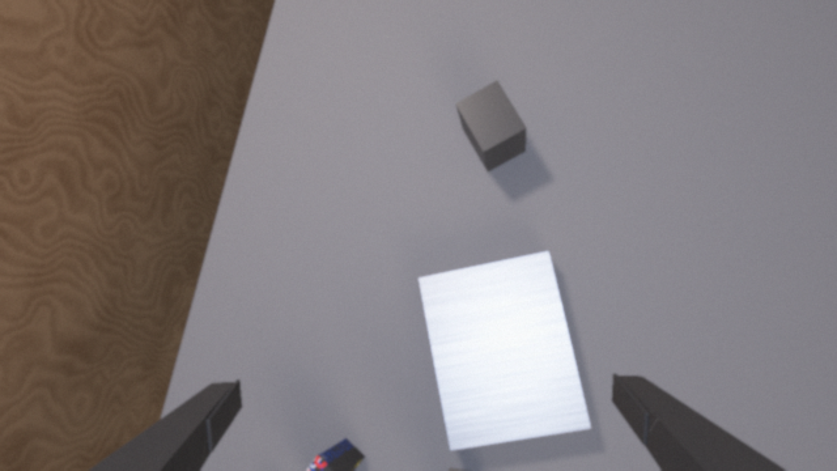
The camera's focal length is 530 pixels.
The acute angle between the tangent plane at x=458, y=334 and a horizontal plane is 0°.
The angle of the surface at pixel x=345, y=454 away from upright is 0°.
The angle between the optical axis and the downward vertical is 15°.
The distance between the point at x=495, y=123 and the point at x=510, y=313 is 11 centimeters.
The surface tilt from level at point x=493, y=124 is 0°.
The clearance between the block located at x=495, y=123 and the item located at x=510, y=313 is 6 centimeters.
